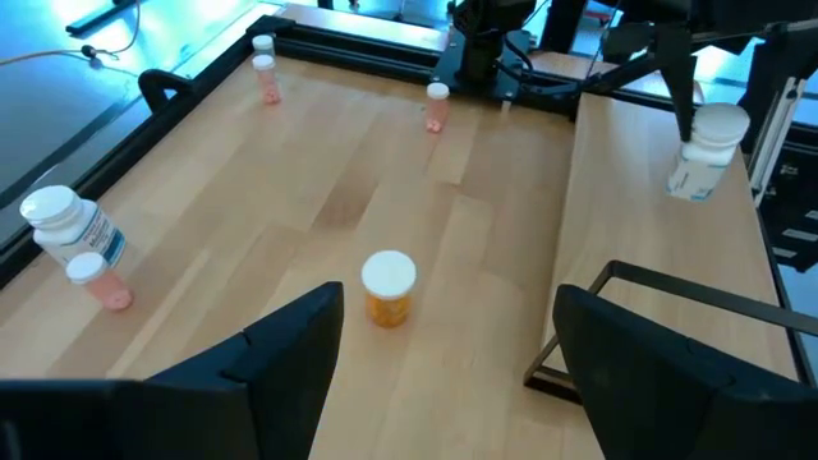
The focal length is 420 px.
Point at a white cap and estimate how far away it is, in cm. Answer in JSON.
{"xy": [387, 272], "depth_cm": 34.3}
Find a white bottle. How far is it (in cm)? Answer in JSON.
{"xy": [74, 230], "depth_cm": 35.8}
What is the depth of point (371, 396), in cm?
34.6
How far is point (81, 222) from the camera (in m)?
0.362
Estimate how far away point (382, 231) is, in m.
0.454
